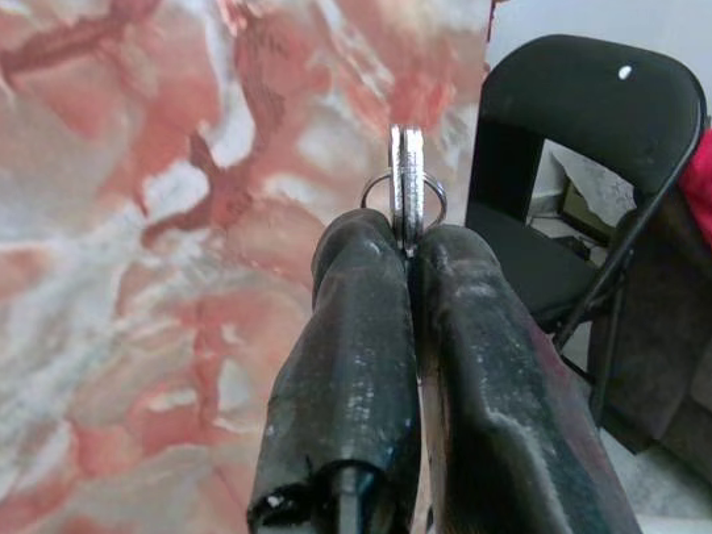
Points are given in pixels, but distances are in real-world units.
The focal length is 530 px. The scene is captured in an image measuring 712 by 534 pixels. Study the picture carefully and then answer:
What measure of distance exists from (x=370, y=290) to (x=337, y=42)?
20.0 centimetres

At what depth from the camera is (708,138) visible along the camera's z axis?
70.1 centimetres

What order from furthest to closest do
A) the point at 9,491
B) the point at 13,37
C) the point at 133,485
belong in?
the point at 133,485 → the point at 9,491 → the point at 13,37

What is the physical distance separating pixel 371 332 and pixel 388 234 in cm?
3.3

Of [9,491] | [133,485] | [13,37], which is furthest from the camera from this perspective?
[133,485]

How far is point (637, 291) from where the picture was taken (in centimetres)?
84.4

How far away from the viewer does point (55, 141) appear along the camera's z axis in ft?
0.649

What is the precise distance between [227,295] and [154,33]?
0.125 meters

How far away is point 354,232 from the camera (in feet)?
0.290

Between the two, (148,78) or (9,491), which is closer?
(148,78)

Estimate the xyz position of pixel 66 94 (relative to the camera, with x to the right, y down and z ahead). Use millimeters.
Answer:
(-107, -64, 192)

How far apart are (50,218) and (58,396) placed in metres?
0.087

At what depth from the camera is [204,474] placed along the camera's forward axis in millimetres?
311

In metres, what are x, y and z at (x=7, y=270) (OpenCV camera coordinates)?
(-0.138, 0.001, 0.210)

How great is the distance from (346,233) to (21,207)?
171 mm

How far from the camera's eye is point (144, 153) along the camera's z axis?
8.51 inches

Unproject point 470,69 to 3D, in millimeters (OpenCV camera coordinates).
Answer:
(63, -111, 287)

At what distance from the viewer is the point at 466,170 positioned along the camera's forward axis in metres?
0.318

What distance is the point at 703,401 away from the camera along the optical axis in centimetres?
81.0

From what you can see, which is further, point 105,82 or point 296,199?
point 296,199

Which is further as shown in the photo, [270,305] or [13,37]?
[270,305]

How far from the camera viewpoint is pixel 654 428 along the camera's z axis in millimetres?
884

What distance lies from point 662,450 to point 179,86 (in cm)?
104.8
